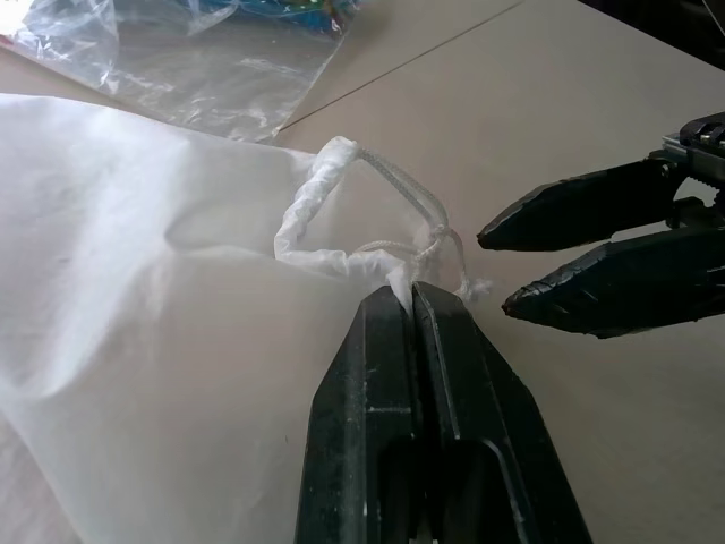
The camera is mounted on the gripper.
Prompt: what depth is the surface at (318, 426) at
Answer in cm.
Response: 6.1 centimetres

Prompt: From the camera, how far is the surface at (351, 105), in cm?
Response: 28.7 centimetres

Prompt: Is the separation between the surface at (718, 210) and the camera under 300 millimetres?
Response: Yep

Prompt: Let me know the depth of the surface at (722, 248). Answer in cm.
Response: 11.3 centimetres

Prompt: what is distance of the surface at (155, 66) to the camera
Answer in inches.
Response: 10.2 inches

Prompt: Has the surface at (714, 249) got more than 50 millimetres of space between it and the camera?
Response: Yep

